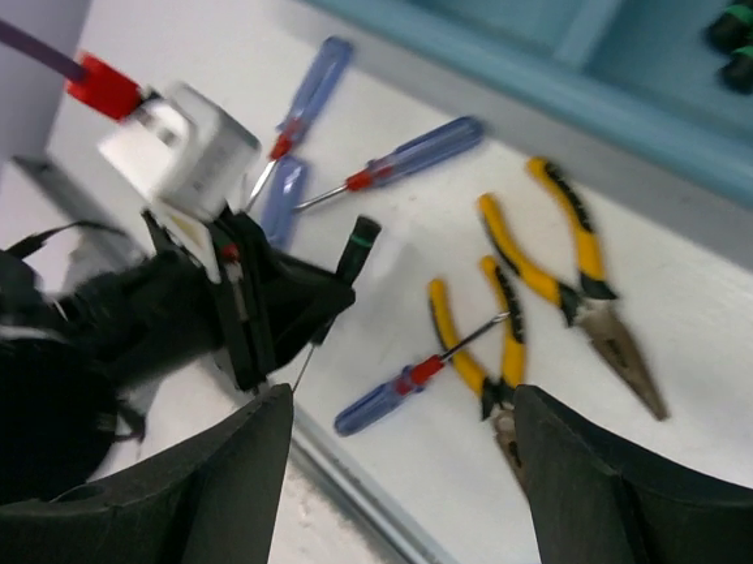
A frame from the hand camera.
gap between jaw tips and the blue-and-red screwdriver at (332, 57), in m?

0.319 m.

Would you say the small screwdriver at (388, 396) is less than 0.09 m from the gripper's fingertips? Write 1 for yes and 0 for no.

0

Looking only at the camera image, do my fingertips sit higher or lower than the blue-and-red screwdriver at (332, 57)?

Lower.

